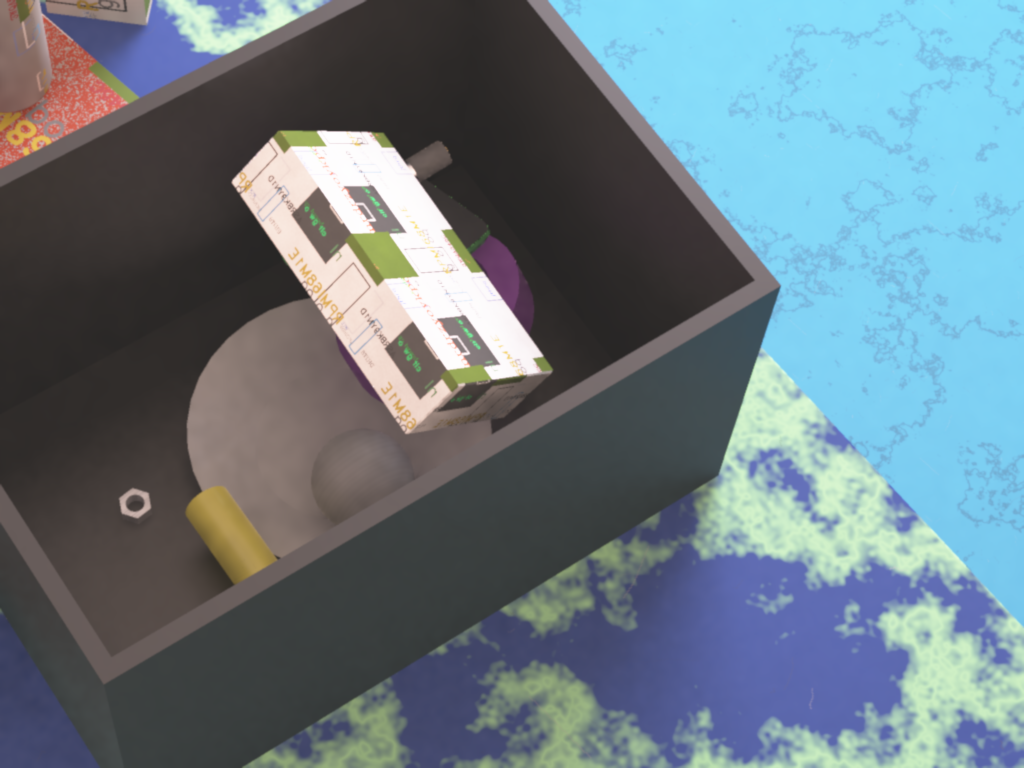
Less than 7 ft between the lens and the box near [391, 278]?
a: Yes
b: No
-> a
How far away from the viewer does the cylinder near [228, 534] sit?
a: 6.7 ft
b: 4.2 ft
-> b
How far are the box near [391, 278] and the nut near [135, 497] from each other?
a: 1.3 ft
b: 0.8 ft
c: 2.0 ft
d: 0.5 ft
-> b
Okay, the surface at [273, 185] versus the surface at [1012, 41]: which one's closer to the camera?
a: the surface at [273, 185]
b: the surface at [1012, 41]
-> a
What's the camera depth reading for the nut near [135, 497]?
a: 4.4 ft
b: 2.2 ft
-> a
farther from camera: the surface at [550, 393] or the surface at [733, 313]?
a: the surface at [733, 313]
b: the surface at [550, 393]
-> b
